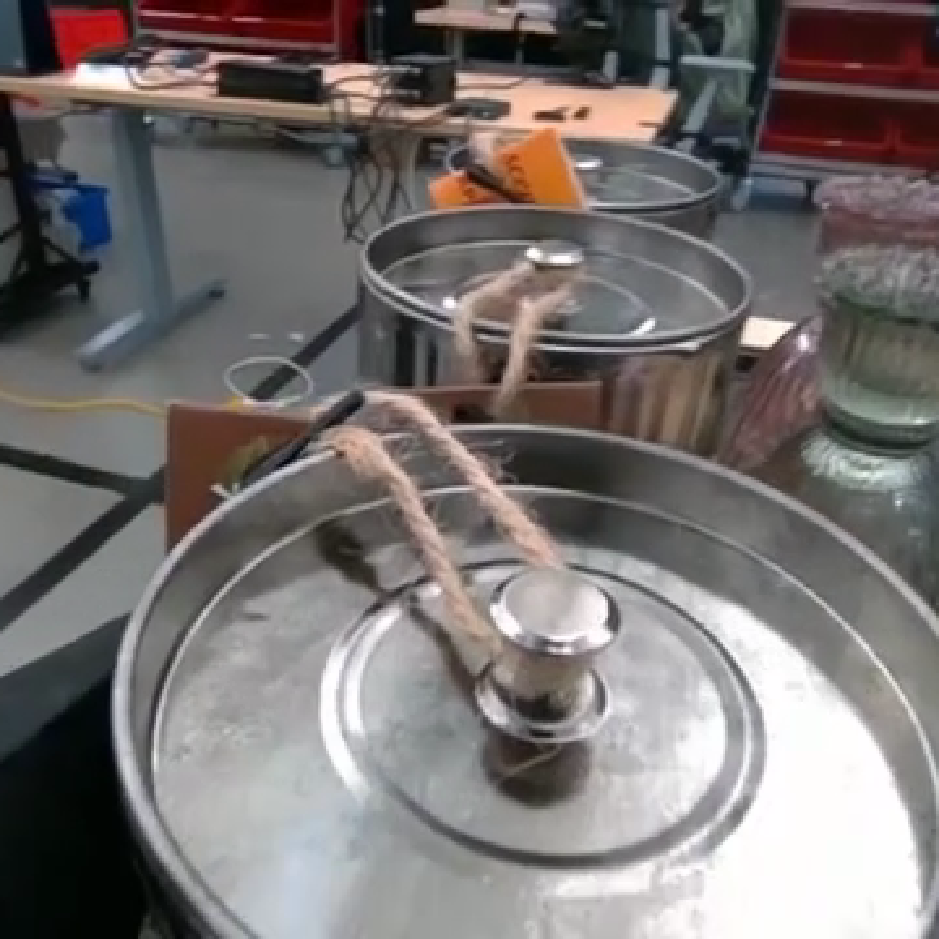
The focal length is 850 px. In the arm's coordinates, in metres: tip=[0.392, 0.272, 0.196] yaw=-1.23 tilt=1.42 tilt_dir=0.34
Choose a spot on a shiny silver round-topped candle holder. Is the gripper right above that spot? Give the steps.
Shiny silver round-topped candle holder: pixel (559, 692)
Going straight down, the gripper lands at: (536, 625)
Offset right in the image ≈ -0.001 m
Offset up in the image ≈ -0.026 m
Image right, in the arm's axes = (cos(yaw), sin(yaw)) = (cos(-1.23), sin(-1.23)) = (0.334, -0.942)
Image up, in the arm's axes = (-sin(yaw), cos(yaw)) = (0.942, 0.334)
Move = offset right * image right + offset up * image up = -0.001 * (0.334, -0.942) + (-0.026) * (0.942, 0.334) = (-0.025, -0.008) m
Goal = tip + move = (0.392, 0.272) + (-0.025, -0.008) = (0.367, 0.264) m
Length of the move = sqrt((-0.025)^2 + (-0.008)^2) = 0.026 m
Lined up (within 0.02 m)? 0.026 >= 0.02, so no
